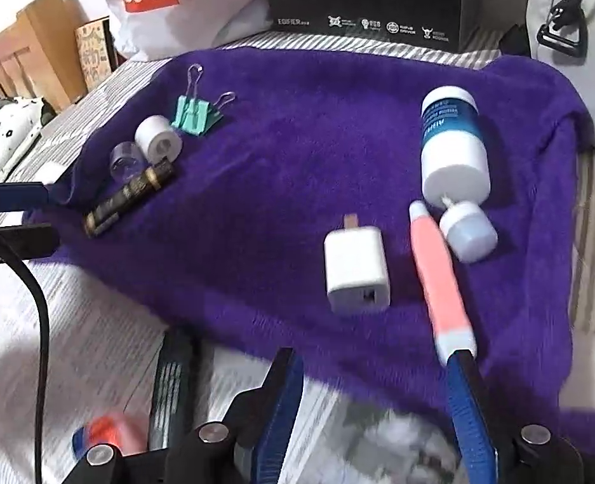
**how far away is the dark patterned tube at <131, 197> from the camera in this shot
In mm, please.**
258 mm

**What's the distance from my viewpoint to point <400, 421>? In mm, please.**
149 mm

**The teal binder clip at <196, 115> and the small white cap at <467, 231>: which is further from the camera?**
the teal binder clip

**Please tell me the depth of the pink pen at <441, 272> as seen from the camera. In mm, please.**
167 mm

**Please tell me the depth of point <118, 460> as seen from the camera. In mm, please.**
71 mm

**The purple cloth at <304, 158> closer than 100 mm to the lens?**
no

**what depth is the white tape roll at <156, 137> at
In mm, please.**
267 mm

